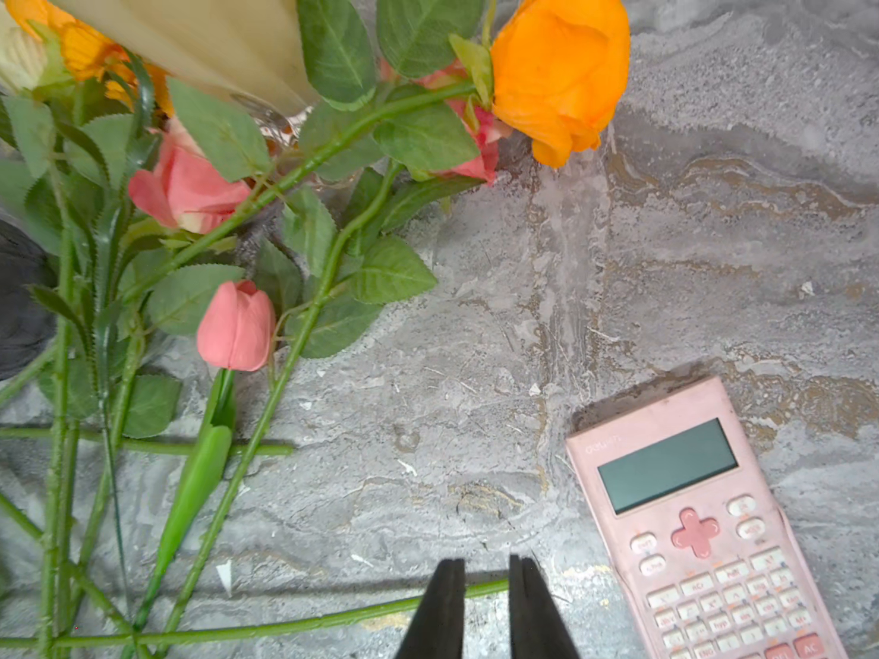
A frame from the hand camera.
To push the green stem near (241,447) away from the pink calculator near (724,600), which side of the green stem near (241,447) does my hand go on, left or right, from the camera's view?
=> Right.
Quick one: tapping the pink bud near (237,328) to move it nearer the pink calculator near (724,600). right or left side, as seen in the image?
=> Left.
Treated as a south-up map, would the pink calculator near (724,600) lie to the south of the green stem near (241,447)?
=> No.
Should a rope on the pink bud near (237,328) be pulled leftwards to centre it in the frame?
=> No.
